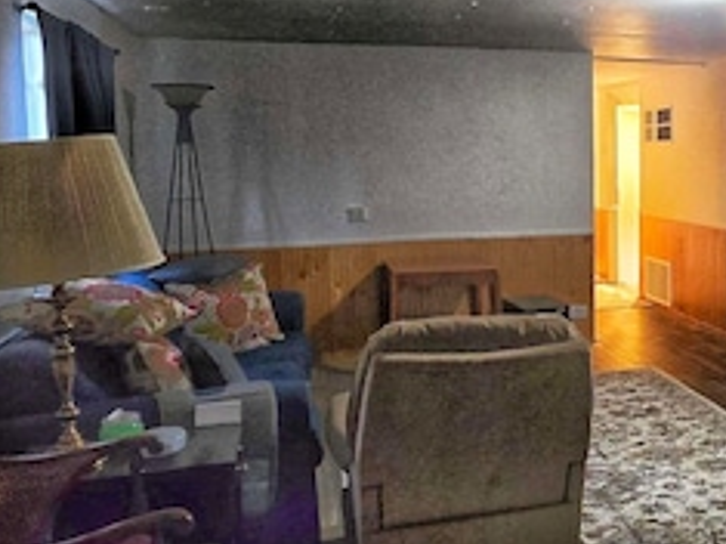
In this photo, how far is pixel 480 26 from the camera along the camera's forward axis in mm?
4870

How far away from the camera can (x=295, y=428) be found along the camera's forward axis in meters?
3.18

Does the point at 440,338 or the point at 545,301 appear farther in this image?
the point at 545,301

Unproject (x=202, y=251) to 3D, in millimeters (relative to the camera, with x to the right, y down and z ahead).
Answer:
(-999, -157, 5931)

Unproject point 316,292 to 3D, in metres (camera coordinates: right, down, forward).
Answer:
(-0.25, 0.13, 5.97)

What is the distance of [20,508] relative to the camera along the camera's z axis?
74.3 inches

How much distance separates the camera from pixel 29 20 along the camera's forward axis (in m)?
3.48

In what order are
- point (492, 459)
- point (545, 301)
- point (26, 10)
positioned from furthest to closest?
point (545, 301) > point (26, 10) > point (492, 459)

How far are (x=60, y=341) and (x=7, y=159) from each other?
1.61 feet

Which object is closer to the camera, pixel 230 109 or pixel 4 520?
pixel 4 520

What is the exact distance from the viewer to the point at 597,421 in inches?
164

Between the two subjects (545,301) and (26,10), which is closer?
(26,10)

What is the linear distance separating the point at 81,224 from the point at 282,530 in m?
1.48

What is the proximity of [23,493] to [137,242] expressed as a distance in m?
0.61

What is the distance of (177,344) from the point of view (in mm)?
3563

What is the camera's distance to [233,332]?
4.43 m

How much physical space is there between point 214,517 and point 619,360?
3.73 metres

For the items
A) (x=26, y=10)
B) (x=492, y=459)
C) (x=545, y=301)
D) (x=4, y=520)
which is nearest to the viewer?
(x=4, y=520)

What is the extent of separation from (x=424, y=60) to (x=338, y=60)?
0.61 metres

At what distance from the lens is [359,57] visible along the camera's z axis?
5.79 meters

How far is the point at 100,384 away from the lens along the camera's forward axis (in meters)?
3.03

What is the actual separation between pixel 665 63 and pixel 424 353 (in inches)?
199

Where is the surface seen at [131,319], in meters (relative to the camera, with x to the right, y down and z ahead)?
(-0.78, 0.16, 3.25)
